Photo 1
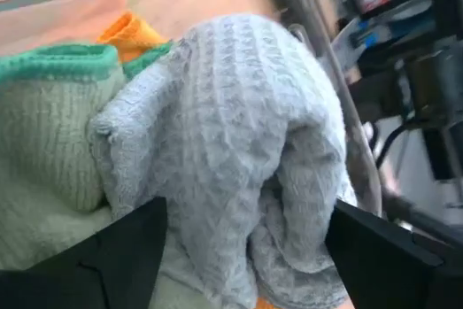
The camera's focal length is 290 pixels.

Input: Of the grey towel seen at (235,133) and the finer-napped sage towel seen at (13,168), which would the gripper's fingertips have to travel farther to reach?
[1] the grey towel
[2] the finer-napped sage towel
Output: 2
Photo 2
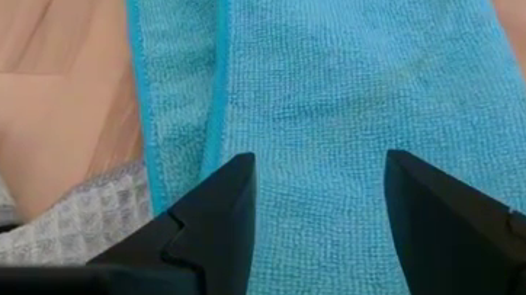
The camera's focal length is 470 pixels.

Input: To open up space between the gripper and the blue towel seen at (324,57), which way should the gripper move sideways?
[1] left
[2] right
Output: 1
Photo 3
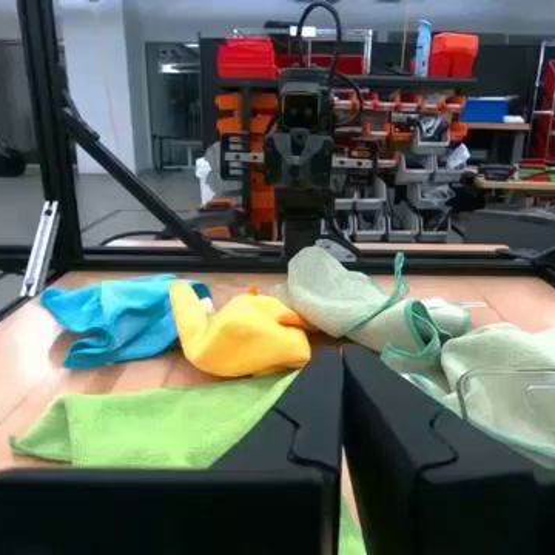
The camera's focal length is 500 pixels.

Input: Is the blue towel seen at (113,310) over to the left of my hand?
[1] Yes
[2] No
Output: 1
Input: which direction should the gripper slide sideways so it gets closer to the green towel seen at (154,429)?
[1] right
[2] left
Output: 2
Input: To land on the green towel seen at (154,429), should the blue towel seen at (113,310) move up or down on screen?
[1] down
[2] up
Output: 1
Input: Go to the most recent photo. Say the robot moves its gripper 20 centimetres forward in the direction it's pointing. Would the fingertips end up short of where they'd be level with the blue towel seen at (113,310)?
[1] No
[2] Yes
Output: 2
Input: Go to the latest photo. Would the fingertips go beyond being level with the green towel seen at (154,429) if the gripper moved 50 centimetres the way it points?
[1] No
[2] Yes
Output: 2
